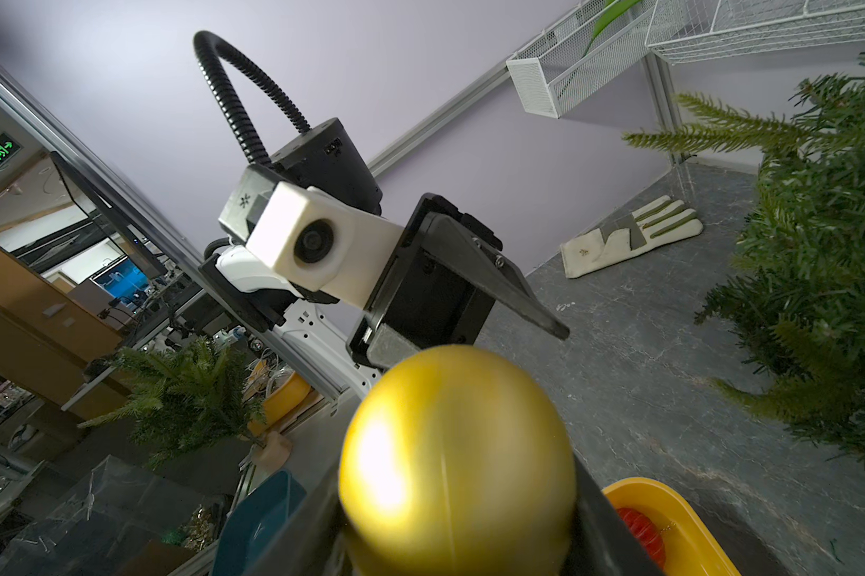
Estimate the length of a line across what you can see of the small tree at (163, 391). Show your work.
Physical size ≈ 20.0 cm
Edges: (155, 352), (178, 455)
Size in pixels = √((178 - 155)² + (455 - 352)²) = 106 px
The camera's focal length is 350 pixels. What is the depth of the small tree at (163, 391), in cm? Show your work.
Distance from the camera = focal length · physical size / size in pixels = 350 · 20.0 / 106 = 66.0 cm
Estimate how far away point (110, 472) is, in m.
0.91
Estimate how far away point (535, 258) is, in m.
0.86
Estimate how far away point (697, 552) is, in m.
0.34
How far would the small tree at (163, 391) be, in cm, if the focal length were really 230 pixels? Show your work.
Distance from the camera = focal length · physical size / size in pixels = 230 · 20.0 / 106 = 43.4 cm
